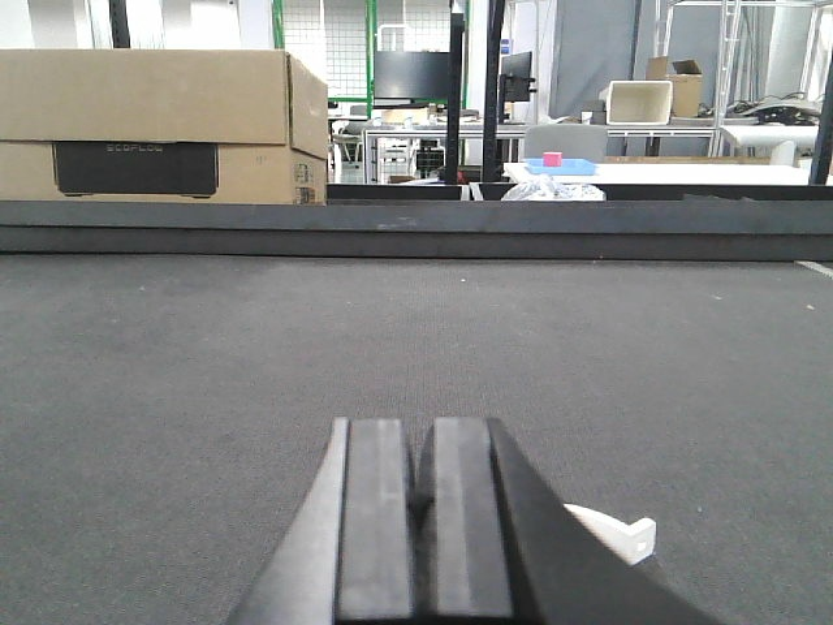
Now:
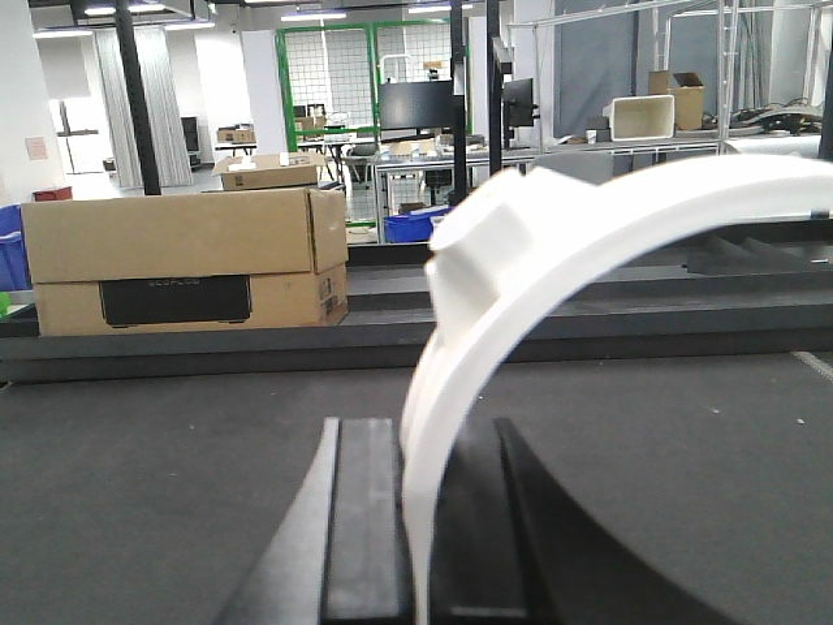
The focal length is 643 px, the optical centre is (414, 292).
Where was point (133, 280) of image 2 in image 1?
[90, 143]
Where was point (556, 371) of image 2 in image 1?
[545, 266]
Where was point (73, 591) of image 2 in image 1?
out of view
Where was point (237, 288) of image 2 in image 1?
[204, 158]
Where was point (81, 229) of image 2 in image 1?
[36, 81]
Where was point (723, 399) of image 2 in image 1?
[725, 289]
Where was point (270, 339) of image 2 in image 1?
[237, 216]
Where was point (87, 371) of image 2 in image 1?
[34, 242]
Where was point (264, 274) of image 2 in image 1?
[235, 143]
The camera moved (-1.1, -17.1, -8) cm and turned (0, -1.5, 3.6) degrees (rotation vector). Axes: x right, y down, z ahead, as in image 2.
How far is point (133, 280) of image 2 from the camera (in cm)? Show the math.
Same point in image 1: (90, 143)
Lens distortion: small
With the camera's turn undone = (90, 143) rotated by (0, 1.5, -3.6) degrees = (102, 165)
Parallax in y = 165 - 280 = -115 px
Pixels from centre = 165 - 292 = -127 px
Depth = (focal length * move down - pixels from centre * move ahead) / parallax = (643 * (-17.1) - (-127) * (-8)) / (-115) = (-10995.3 - 1016) / (-115) = -12011.3 / (-115) = 104.4 cm
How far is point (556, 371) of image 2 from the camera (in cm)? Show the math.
Same point in image 1: (545, 266)
Lens distortion: small
With the camera's turn undone = (545, 266) rotated by (0, 1.5, -3.6) degrees = (561, 257)
Parallax in y = 257 - 371 = -114 px
Pixels from centre = 257 - 292 = -35 px
Depth = (focal length * move down - pixels from centre * move ahead) / parallax = (643 * (-17.1) - (-35) * (-8)) / (-114) = (-10995.3 - 280) / (-114) = -11275.3 / (-114) = 98.9 cm
